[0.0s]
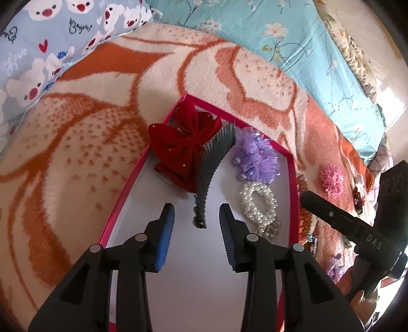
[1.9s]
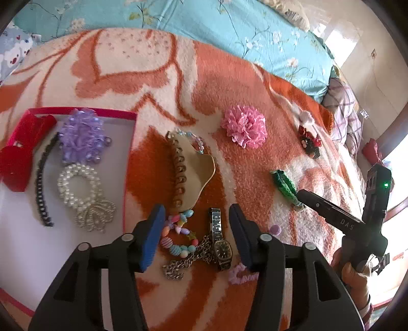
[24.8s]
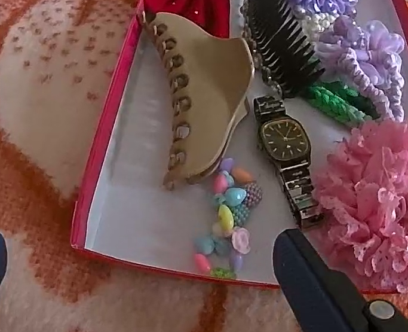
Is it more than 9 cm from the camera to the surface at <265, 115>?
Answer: Yes.
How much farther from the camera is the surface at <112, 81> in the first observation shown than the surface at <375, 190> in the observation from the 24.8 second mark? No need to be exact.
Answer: 4 cm.
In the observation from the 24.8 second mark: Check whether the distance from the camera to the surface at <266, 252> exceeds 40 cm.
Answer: No.
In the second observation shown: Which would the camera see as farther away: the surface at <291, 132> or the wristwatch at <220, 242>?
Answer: The surface at <291, 132>.
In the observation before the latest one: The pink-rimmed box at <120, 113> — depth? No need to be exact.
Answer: 20 cm.
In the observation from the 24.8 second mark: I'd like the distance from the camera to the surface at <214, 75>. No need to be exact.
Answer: 20 cm.
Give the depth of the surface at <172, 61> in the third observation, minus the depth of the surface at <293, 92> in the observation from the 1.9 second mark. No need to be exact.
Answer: -28 cm.
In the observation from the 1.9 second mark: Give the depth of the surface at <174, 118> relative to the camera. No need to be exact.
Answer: 27 cm.
